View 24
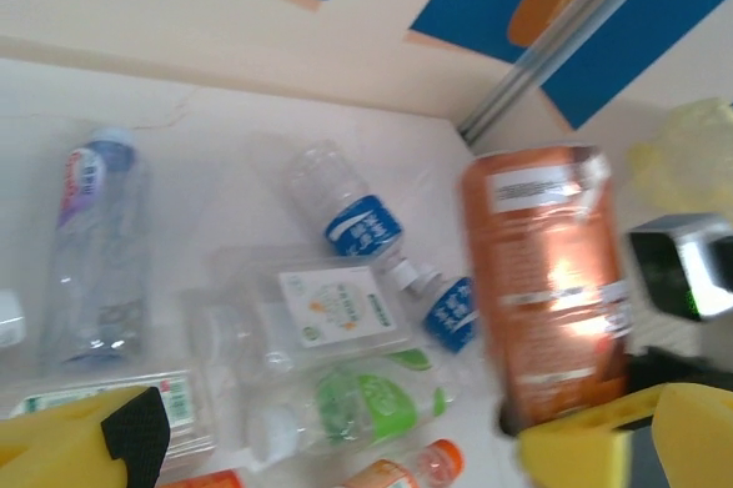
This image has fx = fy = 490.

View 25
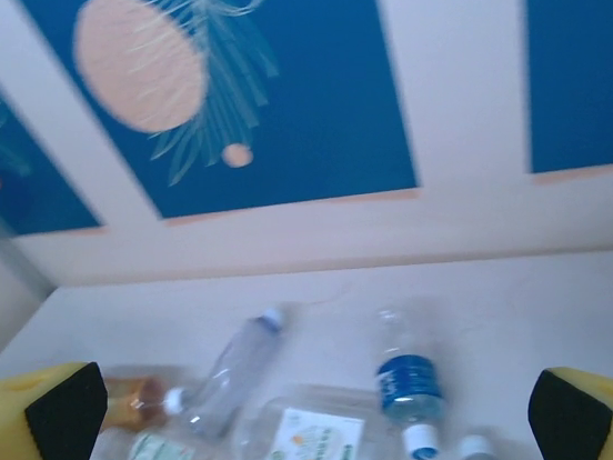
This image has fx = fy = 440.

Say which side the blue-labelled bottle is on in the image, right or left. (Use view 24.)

Left

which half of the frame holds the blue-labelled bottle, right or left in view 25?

Right

